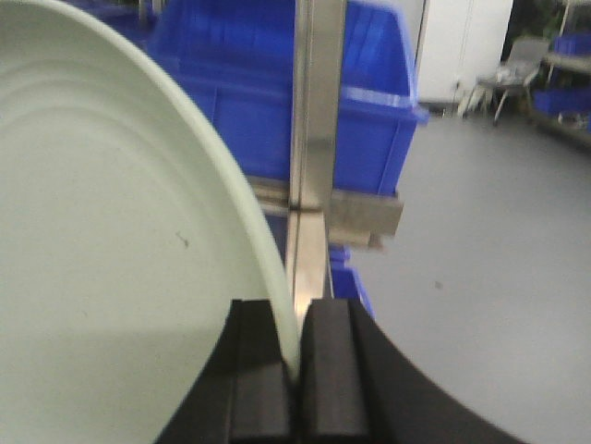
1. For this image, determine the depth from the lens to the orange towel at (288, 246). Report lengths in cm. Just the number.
no orange towel in view
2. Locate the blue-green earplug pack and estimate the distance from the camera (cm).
not in frame
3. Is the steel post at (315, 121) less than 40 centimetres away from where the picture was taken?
no
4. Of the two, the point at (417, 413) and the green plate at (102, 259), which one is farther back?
green plate at (102, 259)
